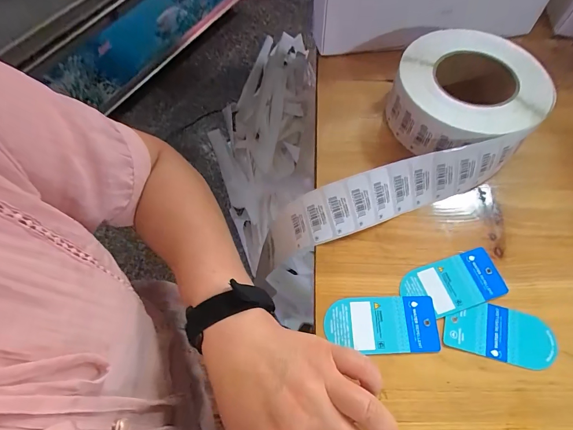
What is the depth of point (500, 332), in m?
0.27
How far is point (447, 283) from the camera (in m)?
0.28
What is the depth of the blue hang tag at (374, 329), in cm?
27.2
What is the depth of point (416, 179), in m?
0.28
